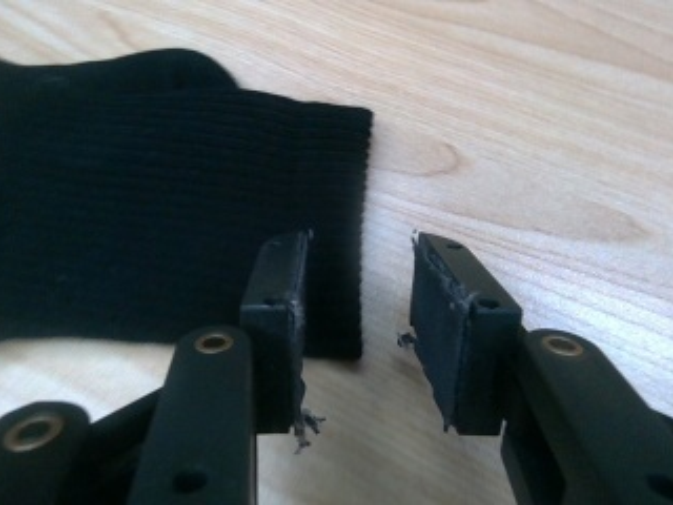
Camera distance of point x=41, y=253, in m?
roughly 0.120 m
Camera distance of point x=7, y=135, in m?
roughly 0.136 m
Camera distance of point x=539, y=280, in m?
roughly 0.121 m
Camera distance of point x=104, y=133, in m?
roughly 0.134 m
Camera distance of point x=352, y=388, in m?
roughly 0.114 m
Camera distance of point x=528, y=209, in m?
roughly 0.129 m
